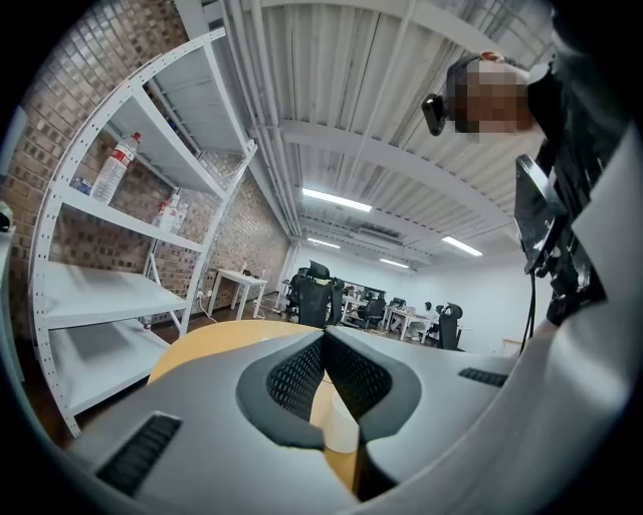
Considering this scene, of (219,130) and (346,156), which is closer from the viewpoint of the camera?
(219,130)

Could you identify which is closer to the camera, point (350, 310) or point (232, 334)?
point (232, 334)

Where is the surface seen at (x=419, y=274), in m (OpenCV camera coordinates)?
(3.086, 0.574, 4.424)

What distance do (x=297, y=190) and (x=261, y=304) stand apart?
2.842 meters

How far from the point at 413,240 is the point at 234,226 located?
429.1 centimetres

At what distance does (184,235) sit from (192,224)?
149 mm

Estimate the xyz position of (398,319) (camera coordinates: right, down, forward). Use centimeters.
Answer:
(214.2, 182.1, 393.8)

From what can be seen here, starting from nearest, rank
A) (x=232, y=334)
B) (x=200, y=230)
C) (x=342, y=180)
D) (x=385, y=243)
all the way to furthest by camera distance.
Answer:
(x=232, y=334)
(x=200, y=230)
(x=342, y=180)
(x=385, y=243)

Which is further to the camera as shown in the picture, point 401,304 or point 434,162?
point 401,304

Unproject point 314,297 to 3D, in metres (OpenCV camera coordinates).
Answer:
(-0.093, 0.415, 1.504)

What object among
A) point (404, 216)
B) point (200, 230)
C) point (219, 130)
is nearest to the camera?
point (219, 130)

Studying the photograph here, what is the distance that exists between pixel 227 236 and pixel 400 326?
479.2 centimetres

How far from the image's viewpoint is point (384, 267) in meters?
4.460

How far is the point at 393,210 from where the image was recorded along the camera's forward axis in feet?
10.130

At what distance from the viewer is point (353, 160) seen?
2120 millimetres

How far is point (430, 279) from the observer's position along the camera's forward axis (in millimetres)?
4047

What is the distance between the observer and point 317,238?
456.1 centimetres

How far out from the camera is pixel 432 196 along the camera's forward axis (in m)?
2.261

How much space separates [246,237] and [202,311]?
56.31 inches

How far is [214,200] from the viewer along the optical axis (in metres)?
1.514

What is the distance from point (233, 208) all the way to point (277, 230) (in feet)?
6.998

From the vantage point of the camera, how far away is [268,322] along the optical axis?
0.743 metres

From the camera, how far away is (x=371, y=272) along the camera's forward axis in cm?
445.9
